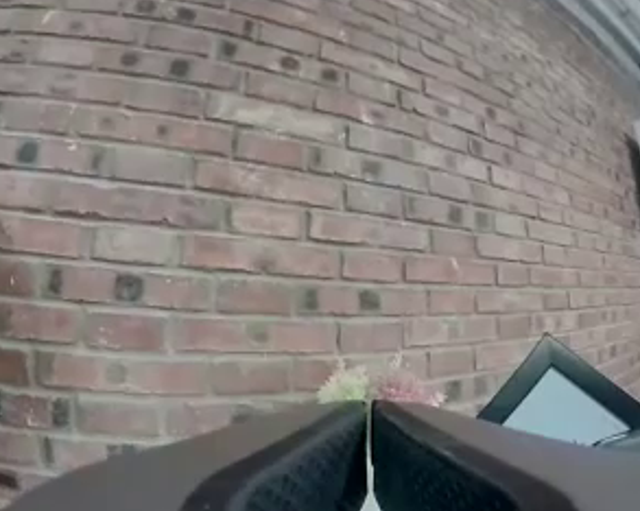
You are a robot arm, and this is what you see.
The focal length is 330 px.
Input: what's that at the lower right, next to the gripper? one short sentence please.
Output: it's a dark-framed object with a pale, flat panel inside.
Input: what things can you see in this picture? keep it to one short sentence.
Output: there's a brick wall, a dark-framed object with a pale panel, something fluffy in pale green and pink, and the dark gripper.
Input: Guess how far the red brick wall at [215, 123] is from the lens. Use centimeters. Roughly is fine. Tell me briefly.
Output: Roughly 52 cm.
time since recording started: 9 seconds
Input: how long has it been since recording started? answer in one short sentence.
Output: it's been 9 seconds since recording started.
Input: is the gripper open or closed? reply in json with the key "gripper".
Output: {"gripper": "closed"}
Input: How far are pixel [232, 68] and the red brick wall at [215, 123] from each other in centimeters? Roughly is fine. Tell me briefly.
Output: Best guess: 12 cm.
